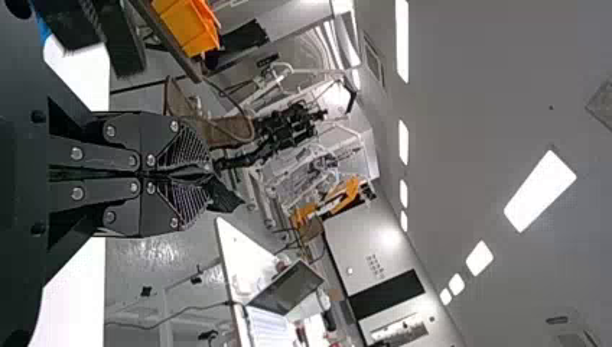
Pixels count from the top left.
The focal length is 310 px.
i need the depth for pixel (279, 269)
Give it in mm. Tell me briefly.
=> The camera is separated from pixel (279, 269) by 1541 mm.
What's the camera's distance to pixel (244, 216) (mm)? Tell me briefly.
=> The distance between the lens and pixel (244, 216) is 3797 mm.
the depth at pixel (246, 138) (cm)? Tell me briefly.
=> Seen from the camera, pixel (246, 138) lies at a depth of 215.0 cm.
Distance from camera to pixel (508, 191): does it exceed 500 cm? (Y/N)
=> N
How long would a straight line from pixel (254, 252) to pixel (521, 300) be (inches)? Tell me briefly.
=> Measured point to point, pixel (254, 252) and pixel (521, 300) are 165.9 in apart.
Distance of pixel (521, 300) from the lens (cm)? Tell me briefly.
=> Pixel (521, 300) lies at roughly 403.2 cm from the camera.
